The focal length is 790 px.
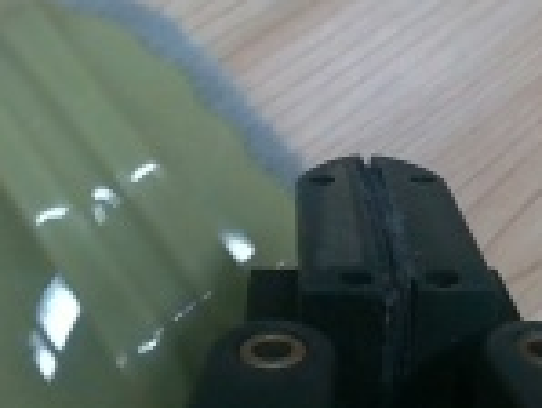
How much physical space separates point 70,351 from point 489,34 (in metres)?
0.126

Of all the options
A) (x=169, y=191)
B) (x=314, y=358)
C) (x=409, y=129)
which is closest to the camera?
(x=314, y=358)

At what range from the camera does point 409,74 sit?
7.36 inches

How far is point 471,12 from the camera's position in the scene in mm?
195

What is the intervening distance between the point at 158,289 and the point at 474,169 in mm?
84

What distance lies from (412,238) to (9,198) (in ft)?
0.229

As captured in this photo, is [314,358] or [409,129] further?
[409,129]

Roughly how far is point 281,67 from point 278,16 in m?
0.015

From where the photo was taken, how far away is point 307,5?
19.6cm

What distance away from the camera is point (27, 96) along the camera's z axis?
0.138 meters

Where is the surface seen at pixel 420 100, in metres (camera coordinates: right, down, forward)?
(0.035, -0.024, 0.184)

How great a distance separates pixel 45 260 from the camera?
0.132 meters

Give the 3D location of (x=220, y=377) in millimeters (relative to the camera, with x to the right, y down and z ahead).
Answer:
(-4, 15, 71)

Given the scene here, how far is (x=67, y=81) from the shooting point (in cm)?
14.0

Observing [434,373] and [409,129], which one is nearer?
[434,373]

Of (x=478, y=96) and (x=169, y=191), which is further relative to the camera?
(x=478, y=96)

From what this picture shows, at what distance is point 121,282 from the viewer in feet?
0.418

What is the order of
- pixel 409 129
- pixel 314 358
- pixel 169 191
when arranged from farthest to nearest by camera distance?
pixel 409 129
pixel 169 191
pixel 314 358

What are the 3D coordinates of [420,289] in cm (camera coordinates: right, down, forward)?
(1.6, 0.9, 8.3)

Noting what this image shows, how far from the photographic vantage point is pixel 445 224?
97 millimetres

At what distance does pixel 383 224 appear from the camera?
10.0 centimetres
